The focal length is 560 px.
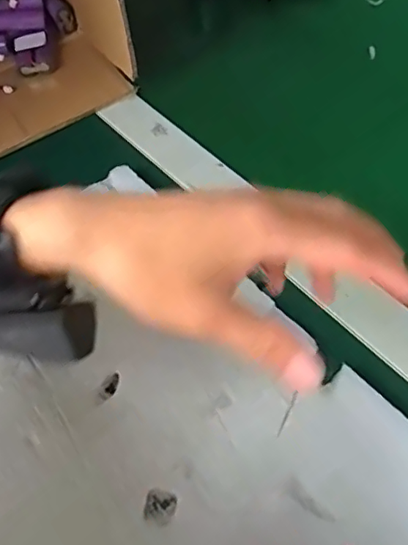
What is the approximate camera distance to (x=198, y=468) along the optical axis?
0.336m

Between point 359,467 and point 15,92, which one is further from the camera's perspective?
point 15,92

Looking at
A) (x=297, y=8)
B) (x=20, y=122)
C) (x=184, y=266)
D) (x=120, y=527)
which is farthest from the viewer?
(x=297, y=8)

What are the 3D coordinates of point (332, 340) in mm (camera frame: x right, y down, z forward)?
(81, 42, 368)

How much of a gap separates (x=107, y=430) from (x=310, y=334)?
140mm

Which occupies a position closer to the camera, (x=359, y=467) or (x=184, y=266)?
(x=184, y=266)

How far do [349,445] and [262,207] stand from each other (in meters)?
0.168

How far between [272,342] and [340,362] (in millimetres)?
135

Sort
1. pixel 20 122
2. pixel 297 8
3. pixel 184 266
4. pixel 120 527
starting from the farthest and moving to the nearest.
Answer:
pixel 297 8 → pixel 20 122 → pixel 120 527 → pixel 184 266

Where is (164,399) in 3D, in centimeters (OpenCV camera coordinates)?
(-2.5, 7.6, 35.3)

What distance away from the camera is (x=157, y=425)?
1.139 ft

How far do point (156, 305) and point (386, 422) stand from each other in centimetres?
17.8

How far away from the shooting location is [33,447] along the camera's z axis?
1.116 ft

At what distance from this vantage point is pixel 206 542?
1.044 feet

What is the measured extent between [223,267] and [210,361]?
5.09 inches

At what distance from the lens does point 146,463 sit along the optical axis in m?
0.339

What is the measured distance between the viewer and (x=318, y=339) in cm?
37.1

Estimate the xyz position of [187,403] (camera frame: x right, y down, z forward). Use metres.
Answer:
(-0.011, 0.078, 0.351)

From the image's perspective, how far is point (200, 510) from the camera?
1.070ft

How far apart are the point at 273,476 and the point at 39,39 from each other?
42.2cm

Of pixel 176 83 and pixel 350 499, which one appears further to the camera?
pixel 176 83

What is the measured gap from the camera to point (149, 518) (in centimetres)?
32.5

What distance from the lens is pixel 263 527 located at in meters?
0.321
